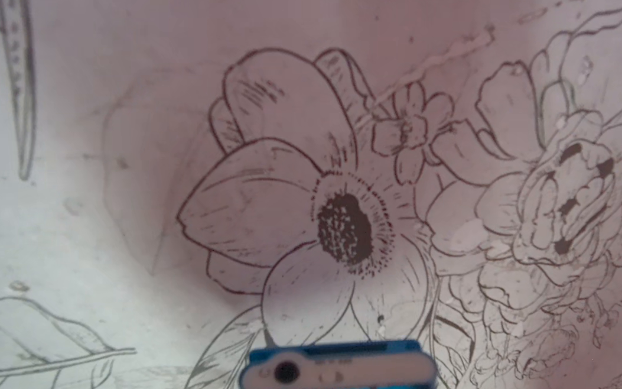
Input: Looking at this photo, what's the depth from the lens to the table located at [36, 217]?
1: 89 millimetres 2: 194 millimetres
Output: 1
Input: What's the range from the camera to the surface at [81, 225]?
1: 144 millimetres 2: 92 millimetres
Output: 2
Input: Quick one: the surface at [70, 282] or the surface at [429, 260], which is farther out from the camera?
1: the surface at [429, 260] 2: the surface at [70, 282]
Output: 1
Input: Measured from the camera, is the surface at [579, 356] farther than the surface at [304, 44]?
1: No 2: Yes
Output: 2
